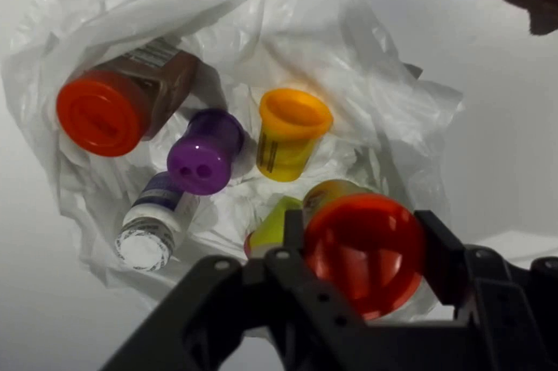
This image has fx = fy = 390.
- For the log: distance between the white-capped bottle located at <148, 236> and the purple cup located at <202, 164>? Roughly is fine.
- 6 centimetres
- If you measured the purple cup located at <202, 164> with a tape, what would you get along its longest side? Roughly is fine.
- 7 centimetres
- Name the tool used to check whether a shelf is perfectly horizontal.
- A spirit level
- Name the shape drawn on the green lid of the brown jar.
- The brown jar's lid is orange-red rather than green, and no drawn shape can be made out on it.
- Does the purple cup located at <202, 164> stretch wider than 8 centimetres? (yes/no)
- no
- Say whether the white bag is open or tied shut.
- The white bag is open, with its contents in view.
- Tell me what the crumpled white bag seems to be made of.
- It seems to be made of thin, flexible plastic.
